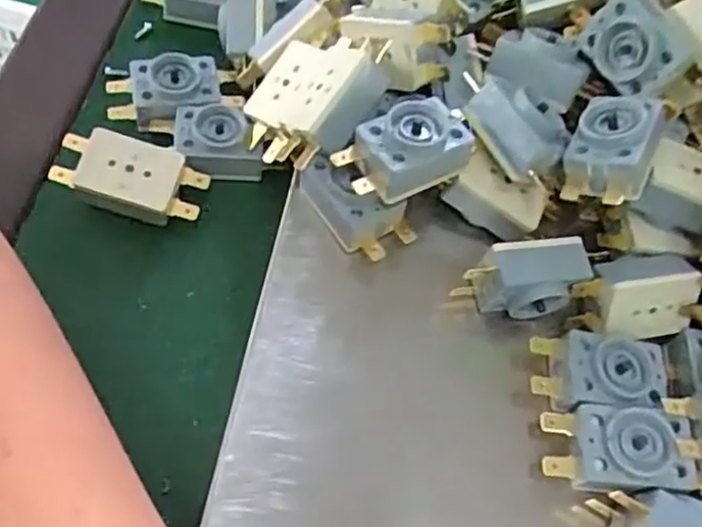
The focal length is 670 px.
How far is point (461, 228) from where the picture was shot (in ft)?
0.91

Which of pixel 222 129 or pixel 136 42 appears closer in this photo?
pixel 222 129

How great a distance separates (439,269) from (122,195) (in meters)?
0.13

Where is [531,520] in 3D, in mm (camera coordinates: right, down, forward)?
(65, 92, 241)

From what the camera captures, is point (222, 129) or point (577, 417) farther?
point (222, 129)

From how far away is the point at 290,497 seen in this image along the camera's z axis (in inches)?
8.73

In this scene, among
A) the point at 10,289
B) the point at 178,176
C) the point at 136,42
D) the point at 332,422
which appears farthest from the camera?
the point at 136,42

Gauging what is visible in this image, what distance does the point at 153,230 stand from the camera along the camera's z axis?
27.2 cm

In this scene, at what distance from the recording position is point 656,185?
0.814ft

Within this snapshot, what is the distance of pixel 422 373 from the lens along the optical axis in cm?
24.7

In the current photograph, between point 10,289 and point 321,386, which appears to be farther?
point 321,386

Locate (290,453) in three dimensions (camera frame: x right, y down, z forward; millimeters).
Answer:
(-20, 64, 225)

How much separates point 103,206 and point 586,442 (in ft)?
0.66

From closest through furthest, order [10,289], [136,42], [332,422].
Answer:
1. [10,289]
2. [332,422]
3. [136,42]

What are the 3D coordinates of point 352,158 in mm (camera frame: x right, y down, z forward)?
(1, -38, 241)

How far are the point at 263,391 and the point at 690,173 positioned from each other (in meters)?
0.18

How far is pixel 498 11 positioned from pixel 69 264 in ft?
0.69

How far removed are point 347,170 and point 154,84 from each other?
3.95 inches

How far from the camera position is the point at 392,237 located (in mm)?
267

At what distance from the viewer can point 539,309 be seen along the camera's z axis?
25.1 cm

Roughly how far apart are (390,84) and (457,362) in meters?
0.11

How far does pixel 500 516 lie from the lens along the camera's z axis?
0.788 feet

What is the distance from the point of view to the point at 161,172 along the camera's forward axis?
0.26 m
